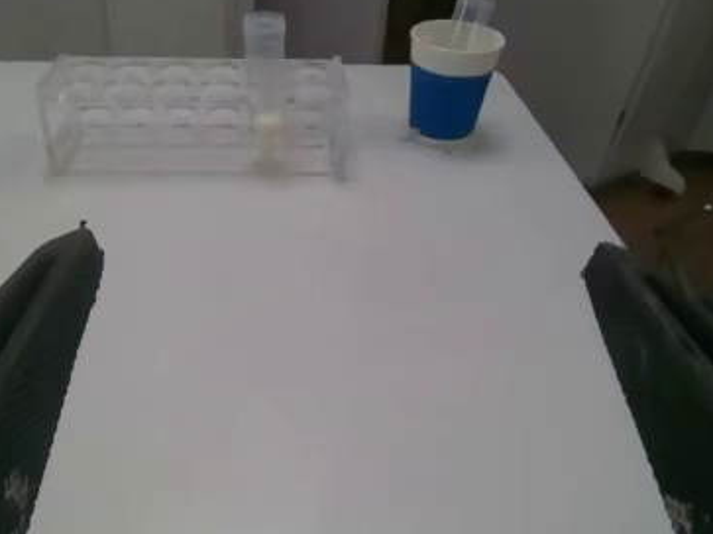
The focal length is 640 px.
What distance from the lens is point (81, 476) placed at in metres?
0.296

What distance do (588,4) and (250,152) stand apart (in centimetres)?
130.2

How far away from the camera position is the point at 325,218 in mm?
481

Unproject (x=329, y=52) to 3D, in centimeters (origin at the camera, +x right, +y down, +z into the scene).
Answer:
(-6.0, -44.2, 132.7)

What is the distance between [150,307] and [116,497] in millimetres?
133

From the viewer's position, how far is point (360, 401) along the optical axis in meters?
0.351

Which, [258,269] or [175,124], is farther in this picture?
[175,124]

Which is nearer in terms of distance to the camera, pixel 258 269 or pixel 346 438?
pixel 346 438

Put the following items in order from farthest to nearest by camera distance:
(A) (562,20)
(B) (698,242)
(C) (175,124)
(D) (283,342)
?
1. (B) (698,242)
2. (A) (562,20)
3. (C) (175,124)
4. (D) (283,342)

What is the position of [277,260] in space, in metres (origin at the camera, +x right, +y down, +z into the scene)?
(-0.055, -0.005, 0.439)

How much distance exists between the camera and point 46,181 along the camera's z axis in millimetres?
488

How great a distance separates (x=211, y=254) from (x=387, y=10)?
0.965m

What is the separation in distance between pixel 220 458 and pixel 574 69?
157.0 centimetres

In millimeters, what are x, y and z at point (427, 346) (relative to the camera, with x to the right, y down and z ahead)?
(41, 48, 388)

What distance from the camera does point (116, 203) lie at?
474 mm

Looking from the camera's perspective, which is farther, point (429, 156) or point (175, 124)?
point (429, 156)

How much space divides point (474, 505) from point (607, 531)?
0.062 m

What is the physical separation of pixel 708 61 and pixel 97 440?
1915 mm

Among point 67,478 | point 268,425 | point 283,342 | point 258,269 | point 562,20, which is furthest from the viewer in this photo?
point 562,20

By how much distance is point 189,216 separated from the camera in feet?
1.530

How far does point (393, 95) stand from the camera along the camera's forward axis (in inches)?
25.87

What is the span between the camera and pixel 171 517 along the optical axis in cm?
28.6

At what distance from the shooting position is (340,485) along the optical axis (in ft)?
1.013
